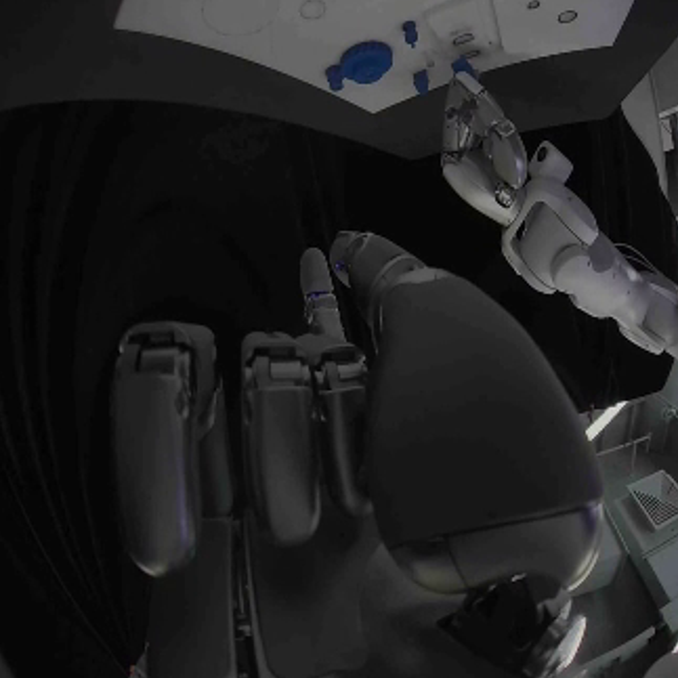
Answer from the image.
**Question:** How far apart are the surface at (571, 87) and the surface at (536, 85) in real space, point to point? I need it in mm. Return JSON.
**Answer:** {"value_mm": 80}

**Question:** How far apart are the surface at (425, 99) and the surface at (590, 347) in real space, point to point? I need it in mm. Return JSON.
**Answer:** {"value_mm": 1228}

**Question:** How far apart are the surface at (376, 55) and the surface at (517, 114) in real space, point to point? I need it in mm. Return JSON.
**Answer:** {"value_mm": 450}

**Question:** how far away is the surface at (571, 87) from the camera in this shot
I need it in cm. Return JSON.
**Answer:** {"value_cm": 29.8}

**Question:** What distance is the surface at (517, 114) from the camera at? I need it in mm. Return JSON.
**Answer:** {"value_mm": 460}

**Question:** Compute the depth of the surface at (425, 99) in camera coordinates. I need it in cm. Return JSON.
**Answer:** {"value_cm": 39.3}

